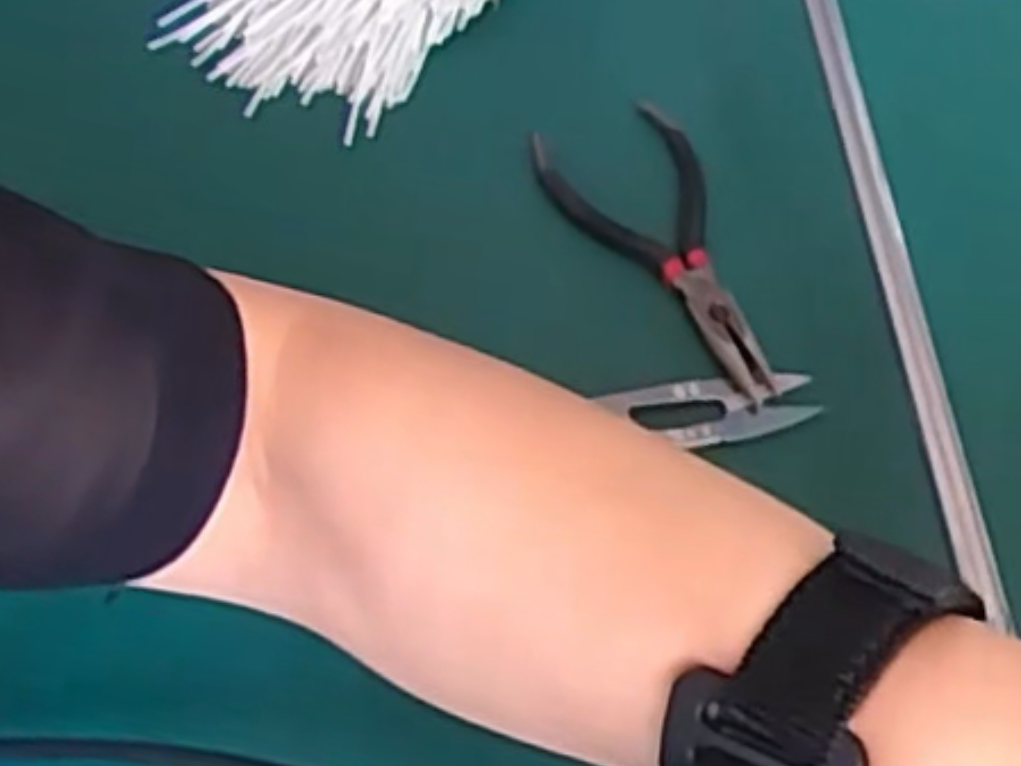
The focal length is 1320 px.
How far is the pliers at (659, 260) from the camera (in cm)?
46.0
